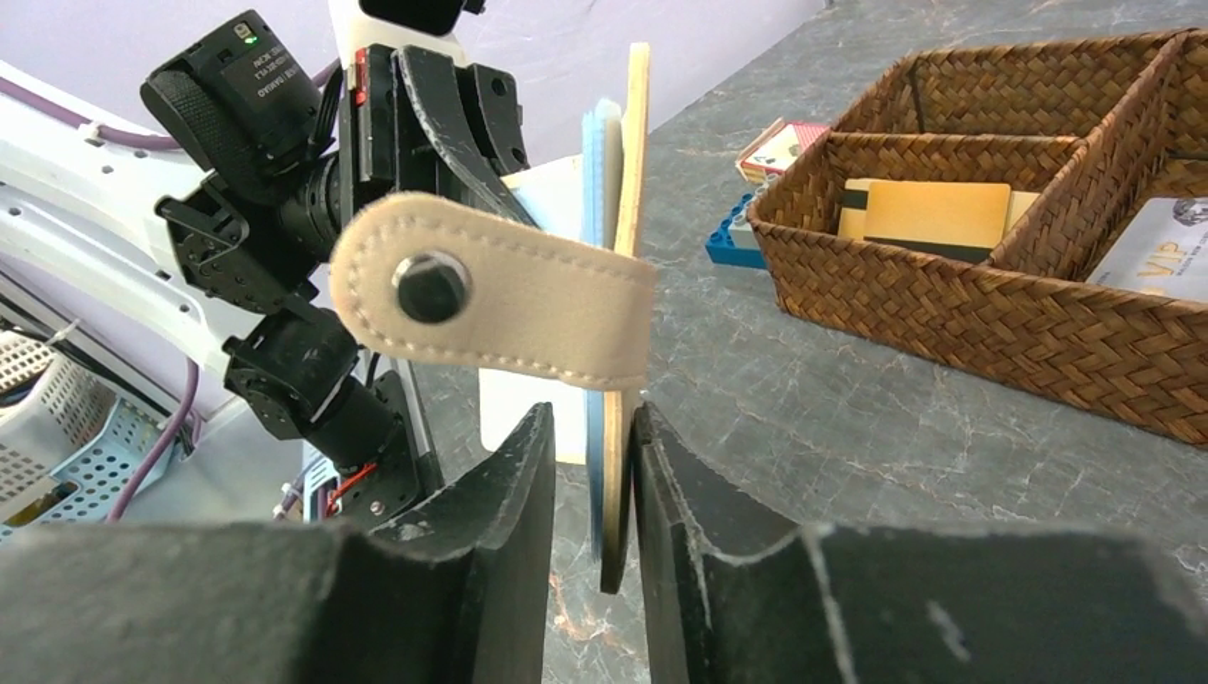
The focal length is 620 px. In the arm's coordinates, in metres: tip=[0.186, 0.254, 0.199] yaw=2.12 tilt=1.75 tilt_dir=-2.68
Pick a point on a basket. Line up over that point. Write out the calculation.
Basket: pixel (1093, 345)
Spot straight below the gripper: below the picture
Offset right in the picture: about 0.160 m
Offset up in the picture: about 0.091 m
Picture right, in the arm's axes = (cos(yaw), sin(yaw)) = (cos(2.12), sin(2.12)) = (-0.522, 0.853)
Picture up, in the arm's axes = (-sin(yaw), cos(yaw)) = (-0.853, -0.522)
Move = offset right * picture right + offset up * picture up = 0.160 * (-0.522, 0.853) + 0.091 * (-0.853, -0.522) = (-0.161, 0.089) m
Target = tip + move = (0.186, 0.254) + (-0.161, 0.089) = (0.025, 0.343) m
Distance to move = sqrt((-0.161)^2 + 0.089^2) = 0.184 m
Already lined up (within 0.02 m)? 0.184 >= 0.02, so no
